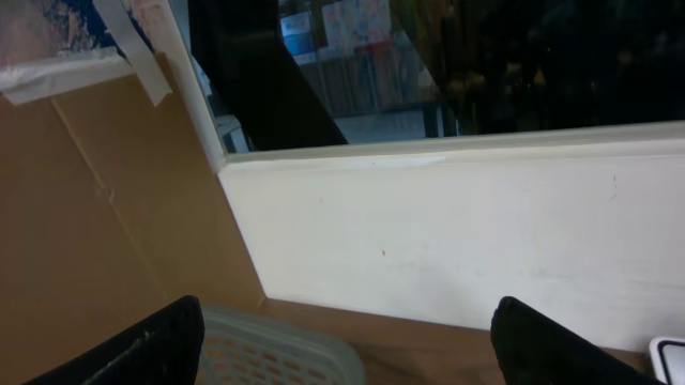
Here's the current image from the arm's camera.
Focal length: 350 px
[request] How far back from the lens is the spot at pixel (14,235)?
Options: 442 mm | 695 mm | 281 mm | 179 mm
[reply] 442 mm
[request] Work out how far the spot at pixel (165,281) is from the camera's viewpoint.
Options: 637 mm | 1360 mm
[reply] 637 mm
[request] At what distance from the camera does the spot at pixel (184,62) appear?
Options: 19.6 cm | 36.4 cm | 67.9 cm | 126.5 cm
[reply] 67.9 cm
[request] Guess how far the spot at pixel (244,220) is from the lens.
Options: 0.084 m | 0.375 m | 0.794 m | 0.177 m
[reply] 0.794 m
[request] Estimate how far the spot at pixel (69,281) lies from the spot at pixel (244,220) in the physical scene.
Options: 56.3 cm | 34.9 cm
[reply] 34.9 cm
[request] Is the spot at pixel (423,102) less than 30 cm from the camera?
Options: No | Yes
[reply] No
